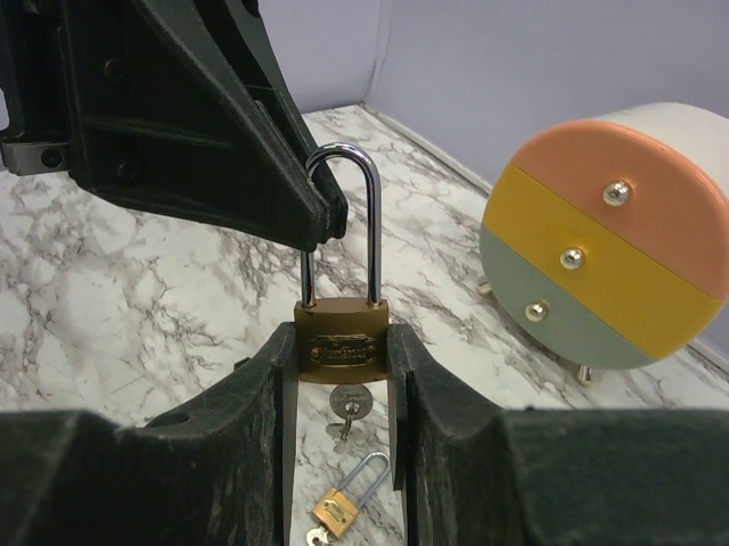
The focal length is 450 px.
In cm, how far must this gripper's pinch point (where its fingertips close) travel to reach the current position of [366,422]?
29.1

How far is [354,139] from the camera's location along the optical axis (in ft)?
2.594

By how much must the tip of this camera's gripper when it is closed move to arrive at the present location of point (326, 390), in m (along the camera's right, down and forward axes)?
(-0.032, 0.093, 0.282)

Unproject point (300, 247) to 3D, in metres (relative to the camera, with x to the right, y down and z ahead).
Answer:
(-0.019, -0.008, 0.130)

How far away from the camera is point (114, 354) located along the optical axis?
421mm

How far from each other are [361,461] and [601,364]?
0.256m

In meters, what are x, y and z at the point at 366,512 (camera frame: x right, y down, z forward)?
(0.000, 0.192, 0.360)

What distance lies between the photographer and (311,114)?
83.1 cm

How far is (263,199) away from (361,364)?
0.059 meters

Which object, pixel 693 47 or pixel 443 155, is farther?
pixel 443 155

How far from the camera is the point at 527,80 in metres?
0.644

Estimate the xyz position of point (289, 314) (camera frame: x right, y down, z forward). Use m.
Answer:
(-0.084, 0.043, 0.490)

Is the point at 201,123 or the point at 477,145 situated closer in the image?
the point at 201,123

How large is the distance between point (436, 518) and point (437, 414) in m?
0.016

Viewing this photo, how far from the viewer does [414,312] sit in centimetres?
52.3

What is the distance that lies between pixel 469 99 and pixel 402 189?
0.194 metres

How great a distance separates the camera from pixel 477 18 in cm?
67.3

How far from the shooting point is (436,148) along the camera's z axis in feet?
2.650

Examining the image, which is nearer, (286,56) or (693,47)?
(693,47)

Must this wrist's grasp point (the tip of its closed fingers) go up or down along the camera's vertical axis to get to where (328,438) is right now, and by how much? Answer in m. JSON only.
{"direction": "down", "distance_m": 0.127}

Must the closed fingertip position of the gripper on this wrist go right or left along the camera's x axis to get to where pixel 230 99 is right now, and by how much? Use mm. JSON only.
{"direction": "left", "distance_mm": 30}

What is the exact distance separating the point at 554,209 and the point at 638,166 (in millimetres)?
83

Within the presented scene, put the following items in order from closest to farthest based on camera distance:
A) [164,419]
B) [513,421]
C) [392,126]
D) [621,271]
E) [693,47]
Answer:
[513,421], [164,419], [621,271], [693,47], [392,126]

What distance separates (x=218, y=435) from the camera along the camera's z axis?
0.208 feet

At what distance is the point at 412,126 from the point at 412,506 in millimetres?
831

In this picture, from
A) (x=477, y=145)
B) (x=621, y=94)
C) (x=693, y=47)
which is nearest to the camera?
(x=693, y=47)

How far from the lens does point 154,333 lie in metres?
0.444
